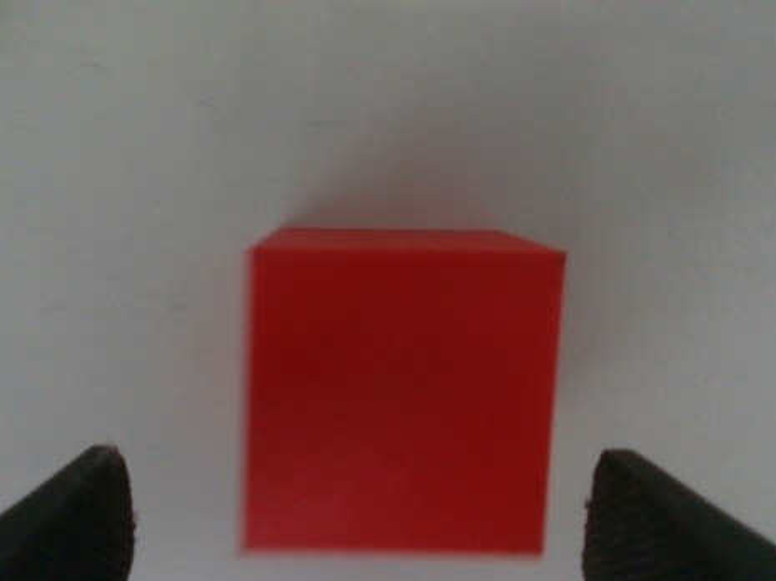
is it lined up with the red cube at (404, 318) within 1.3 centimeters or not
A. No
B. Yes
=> A
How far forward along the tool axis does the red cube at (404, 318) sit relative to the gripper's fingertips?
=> 6 millimeters.
